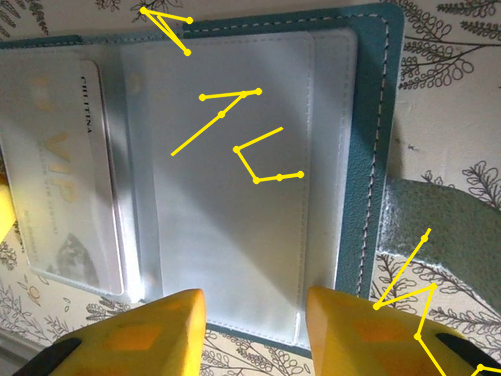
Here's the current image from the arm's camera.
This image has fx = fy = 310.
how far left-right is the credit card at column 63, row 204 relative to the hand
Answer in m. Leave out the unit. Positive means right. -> -0.075
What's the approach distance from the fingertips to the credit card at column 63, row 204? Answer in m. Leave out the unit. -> 0.036
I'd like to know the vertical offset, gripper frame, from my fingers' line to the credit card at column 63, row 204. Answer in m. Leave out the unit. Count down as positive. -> -0.016
